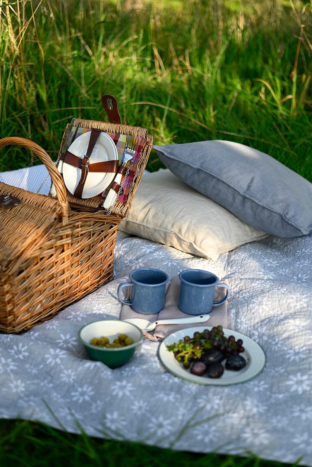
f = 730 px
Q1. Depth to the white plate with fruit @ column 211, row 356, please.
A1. approximately 1.61 meters

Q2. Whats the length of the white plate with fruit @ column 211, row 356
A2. approximately 0.24 meters

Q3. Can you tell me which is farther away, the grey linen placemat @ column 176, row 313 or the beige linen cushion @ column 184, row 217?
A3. the beige linen cushion

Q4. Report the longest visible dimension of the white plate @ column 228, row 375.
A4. approximately 0.24 meters

